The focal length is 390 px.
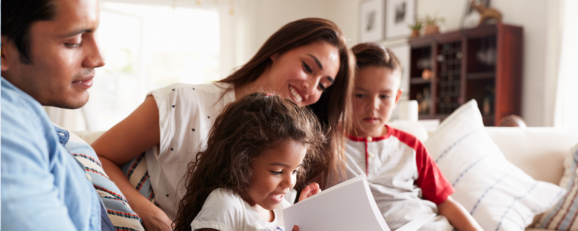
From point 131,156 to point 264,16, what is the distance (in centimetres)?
539

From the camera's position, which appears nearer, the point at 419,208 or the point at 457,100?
the point at 419,208

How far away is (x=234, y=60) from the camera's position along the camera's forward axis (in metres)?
5.77

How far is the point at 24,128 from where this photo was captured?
1.39ft

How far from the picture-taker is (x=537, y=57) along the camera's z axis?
3.80 metres

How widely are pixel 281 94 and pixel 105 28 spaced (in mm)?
4623

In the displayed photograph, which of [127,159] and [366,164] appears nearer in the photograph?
[127,159]

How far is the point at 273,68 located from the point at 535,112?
11.8 ft

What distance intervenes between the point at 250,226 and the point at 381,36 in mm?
5247

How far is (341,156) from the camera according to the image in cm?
125

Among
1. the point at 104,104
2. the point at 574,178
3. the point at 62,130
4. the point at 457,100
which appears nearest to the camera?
the point at 62,130

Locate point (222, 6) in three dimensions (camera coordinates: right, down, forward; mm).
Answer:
(-985, -1624, 5734)

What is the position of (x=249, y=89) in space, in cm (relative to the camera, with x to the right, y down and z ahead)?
(-13, -8, 123)

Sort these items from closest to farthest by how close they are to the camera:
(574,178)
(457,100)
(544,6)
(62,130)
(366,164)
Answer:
(62,130)
(366,164)
(574,178)
(544,6)
(457,100)

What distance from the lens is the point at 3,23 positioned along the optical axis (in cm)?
45

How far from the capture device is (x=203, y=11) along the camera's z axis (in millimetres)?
5641

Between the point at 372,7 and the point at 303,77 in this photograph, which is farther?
the point at 372,7

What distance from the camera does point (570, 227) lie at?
5.19 feet

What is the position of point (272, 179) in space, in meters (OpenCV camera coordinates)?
(-0.03, 0.14, 0.82)

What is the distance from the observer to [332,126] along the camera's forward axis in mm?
1288

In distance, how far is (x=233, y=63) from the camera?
5766 mm

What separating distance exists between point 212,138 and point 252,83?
1.34 feet

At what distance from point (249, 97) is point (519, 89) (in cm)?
390
